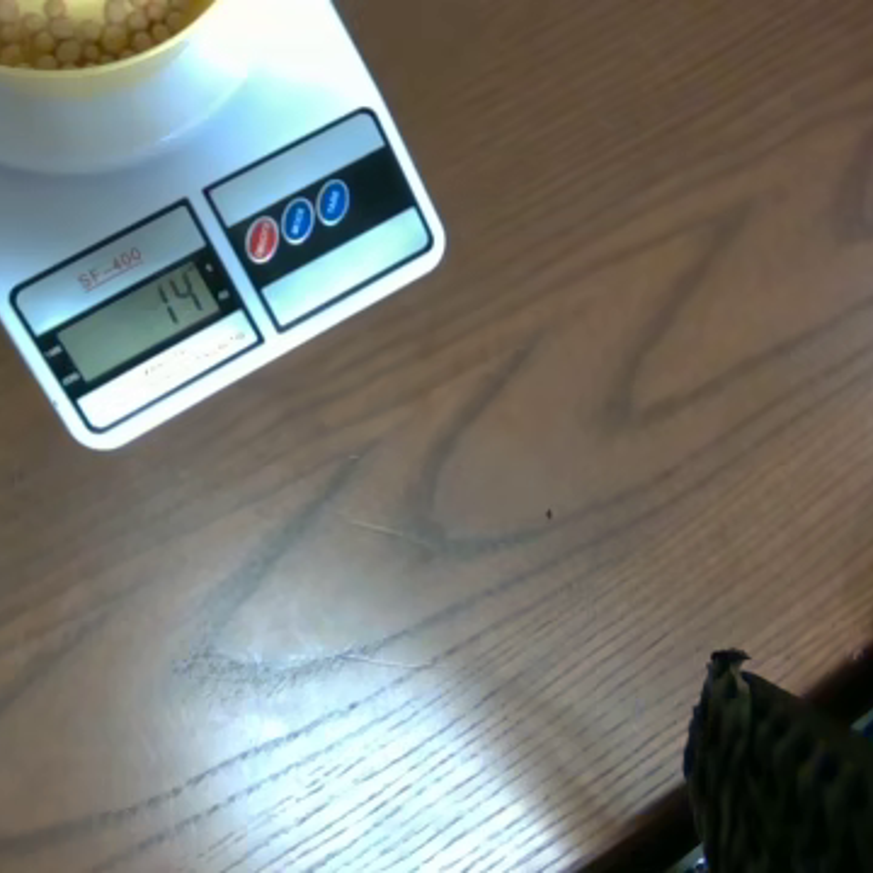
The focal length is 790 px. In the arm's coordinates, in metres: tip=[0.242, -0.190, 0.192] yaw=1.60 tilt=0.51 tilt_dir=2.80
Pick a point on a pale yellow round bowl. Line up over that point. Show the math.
Pale yellow round bowl: at (52, 83)
Spot straight below the gripper: (217, 535)
Offset right in the image: about -0.050 m
Offset up in the image: about 0.128 m
Image right, in the arm's axes = (cos(yaw), sin(yaw)) = (cos(1.60), sin(1.60)) = (-0.029, 1.000)
Image up, in the arm's axes = (-sin(yaw), cos(yaw)) = (-1.000, -0.029)
Move = offset right * image right + offset up * image up = -0.050 * (-0.029, 1.000) + 0.128 * (-1.000, -0.029) = (-0.127, -0.054) m
New position = tip + move = (0.242, -0.190) + (-0.127, -0.054) = (0.115, -0.244) m
Distance to move = sqrt((-0.127)^2 + (-0.054)^2) = 0.138 m
Lined up to begin with (within 0.02 m)? 0.138 >= 0.02, so no
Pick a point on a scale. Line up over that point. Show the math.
Scale: at (166, 265)
Spot straight below the gripper: (217, 535)
Offset right in the image: about -0.020 m
Offset up in the image: about 0.095 m
Image right, in the arm's axes = (cos(yaw), sin(yaw)) = (cos(1.60), sin(1.60)) = (-0.029, 1.000)
Image up, in the arm's axes = (-sin(yaw), cos(yaw)) = (-1.000, -0.029)
Move = offset right * image right + offset up * image up = -0.020 * (-0.029, 1.000) + 0.095 * (-1.000, -0.029) = (-0.094, -0.023) m
New position = tip + move = (0.242, -0.190) + (-0.094, -0.023) = (0.148, -0.213) m
Distance to move = sqrt((-0.094)^2 + (-0.023)^2) = 0.097 m
Lined up to begin with (within 0.02 m)? 0.097 >= 0.02, so no
